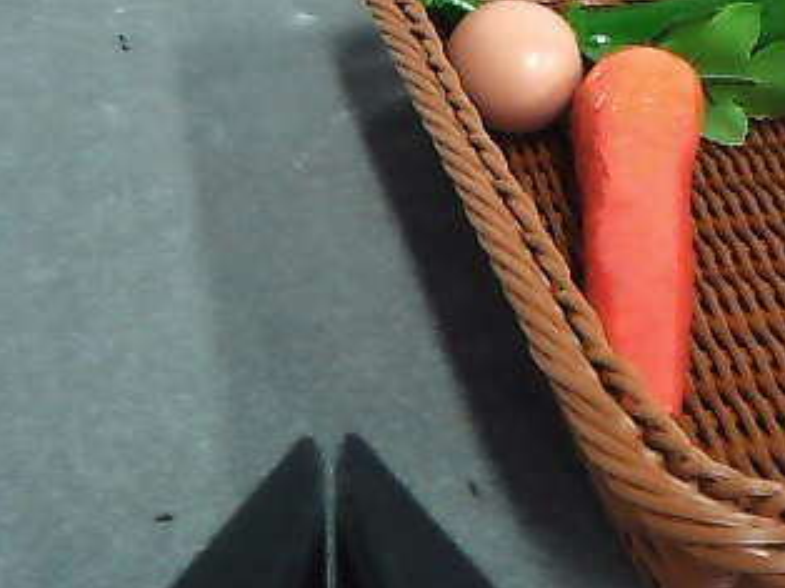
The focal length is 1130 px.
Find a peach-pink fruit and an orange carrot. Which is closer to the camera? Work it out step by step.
Peach-pink fruit: at (518, 58), depth ≈ 36.2 cm
Orange carrot: at (643, 196), depth ≈ 30.4 cm
Comparison: 30.4 < 36.2
Closer to the camera: orange carrot
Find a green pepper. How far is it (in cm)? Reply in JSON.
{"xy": [771, 3], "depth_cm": 38.1}
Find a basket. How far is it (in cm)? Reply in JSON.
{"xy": [596, 389], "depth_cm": 21.1}
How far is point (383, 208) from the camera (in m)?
0.369
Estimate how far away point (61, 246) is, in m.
0.348
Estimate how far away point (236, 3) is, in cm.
49.7
